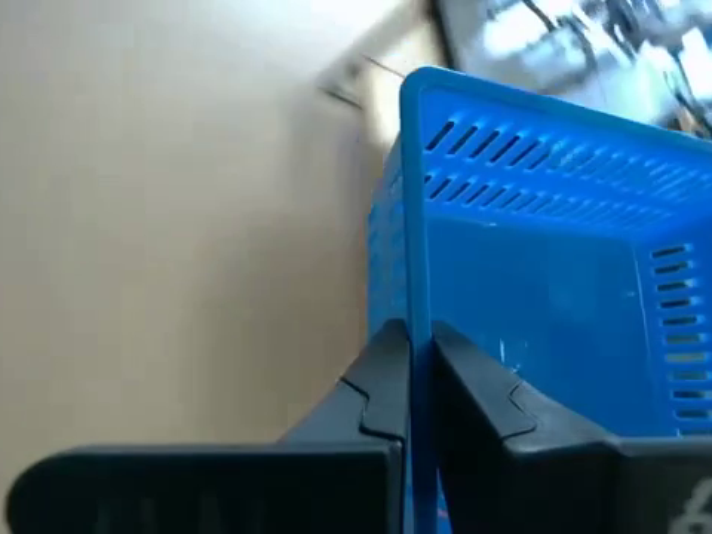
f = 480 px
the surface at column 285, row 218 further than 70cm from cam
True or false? False.
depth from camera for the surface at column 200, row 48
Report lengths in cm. I'd estimate 32.9cm.
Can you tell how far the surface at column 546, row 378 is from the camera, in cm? About 18.8cm from the camera.
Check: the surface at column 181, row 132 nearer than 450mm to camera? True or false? True.
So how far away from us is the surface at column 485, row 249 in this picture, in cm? I'd say 19.9cm.
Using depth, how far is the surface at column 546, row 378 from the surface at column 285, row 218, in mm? About 201mm, straight-line.
